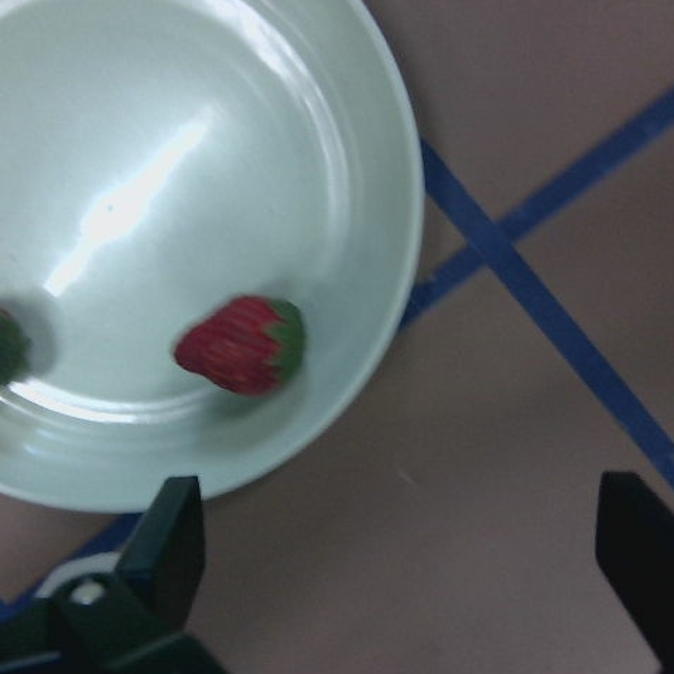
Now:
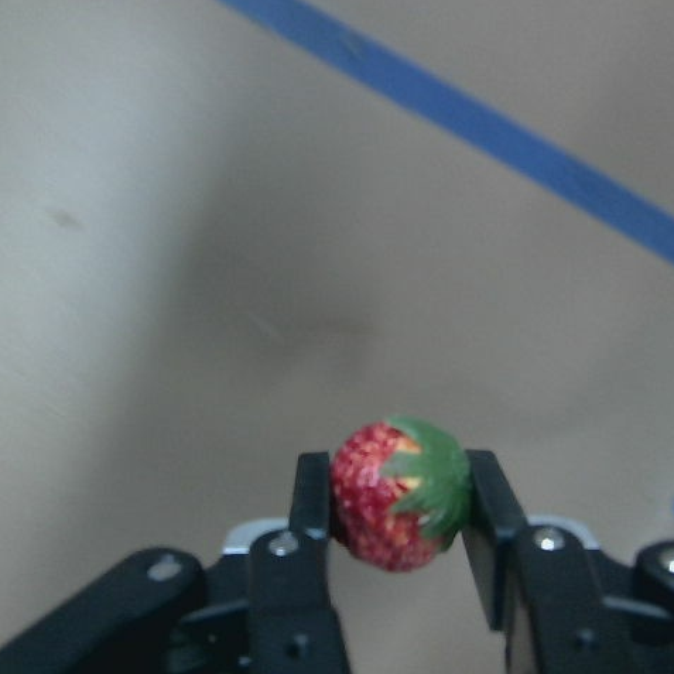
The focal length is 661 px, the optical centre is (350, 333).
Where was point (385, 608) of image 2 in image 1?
out of view
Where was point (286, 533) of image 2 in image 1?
on the gripper
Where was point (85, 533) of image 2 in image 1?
out of view
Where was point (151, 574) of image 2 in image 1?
on the gripper
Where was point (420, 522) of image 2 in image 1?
moved
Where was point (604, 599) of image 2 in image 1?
on the gripper
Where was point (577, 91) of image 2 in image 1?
out of view
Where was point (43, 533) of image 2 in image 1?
out of view
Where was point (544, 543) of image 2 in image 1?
on the gripper
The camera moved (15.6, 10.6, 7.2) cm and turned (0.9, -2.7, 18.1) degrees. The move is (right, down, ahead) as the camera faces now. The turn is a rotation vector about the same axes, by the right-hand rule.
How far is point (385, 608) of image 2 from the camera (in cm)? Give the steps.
In image 1: out of view, so can't triangulate
Depth ≈ 19.1 cm
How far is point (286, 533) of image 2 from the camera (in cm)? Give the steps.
In image 1: it moves with the camera, so can't triangulate
Depth ≈ 11.5 cm
